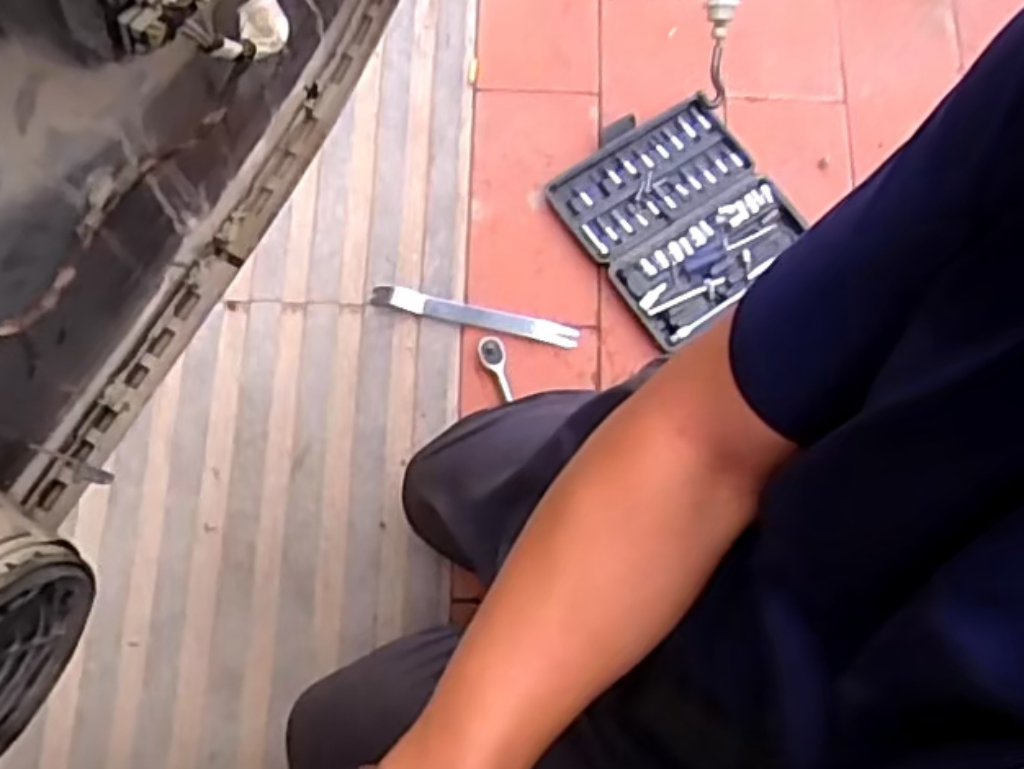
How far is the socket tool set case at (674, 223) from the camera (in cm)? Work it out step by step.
Edge pixels: (617, 136), (742, 296)
Real size: about 24.0 cm
Size in pixels = sqrt((742 - 617)^2 + (296 - 136)^2) = 203 px
Focal length: about 920 px
Distance = focal length * real size / size in pixels = 920 * 24.0 / 203 = 108.8 cm
